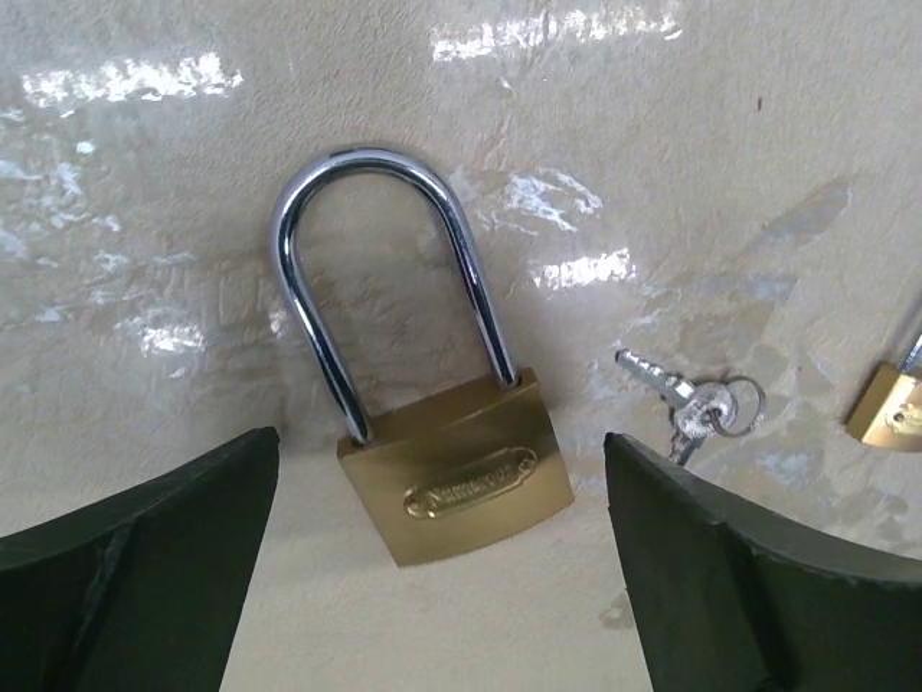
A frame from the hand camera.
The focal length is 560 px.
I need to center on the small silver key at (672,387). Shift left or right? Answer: Right
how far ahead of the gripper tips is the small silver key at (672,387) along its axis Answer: 23 millimetres
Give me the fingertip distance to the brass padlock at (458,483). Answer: 14 millimetres
